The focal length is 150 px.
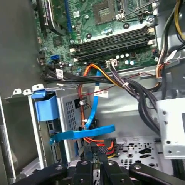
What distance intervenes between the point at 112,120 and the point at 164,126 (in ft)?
0.598

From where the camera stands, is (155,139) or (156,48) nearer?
(156,48)

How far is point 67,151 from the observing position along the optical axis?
0.201m

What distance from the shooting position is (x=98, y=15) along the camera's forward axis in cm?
30.6

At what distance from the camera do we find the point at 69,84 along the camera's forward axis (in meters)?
0.285

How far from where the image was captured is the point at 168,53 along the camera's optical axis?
28.2 centimetres

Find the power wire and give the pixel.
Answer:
(98, 144)

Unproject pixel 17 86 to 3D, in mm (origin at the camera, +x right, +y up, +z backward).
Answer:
(-126, 11, -251)

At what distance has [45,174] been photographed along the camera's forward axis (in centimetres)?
9.7

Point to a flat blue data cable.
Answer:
(81, 135)

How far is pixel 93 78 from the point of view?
25.9cm

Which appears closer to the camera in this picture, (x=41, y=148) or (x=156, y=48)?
(x=41, y=148)

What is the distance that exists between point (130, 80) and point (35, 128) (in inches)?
6.47

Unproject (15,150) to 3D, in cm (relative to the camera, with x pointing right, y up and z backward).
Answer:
(-11.9, -9.0, -22.9)

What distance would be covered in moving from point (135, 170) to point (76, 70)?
0.250 m

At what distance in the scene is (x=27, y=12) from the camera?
322 mm

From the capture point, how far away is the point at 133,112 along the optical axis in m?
0.320

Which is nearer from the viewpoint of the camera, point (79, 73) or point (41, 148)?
point (41, 148)

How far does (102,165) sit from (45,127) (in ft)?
0.365
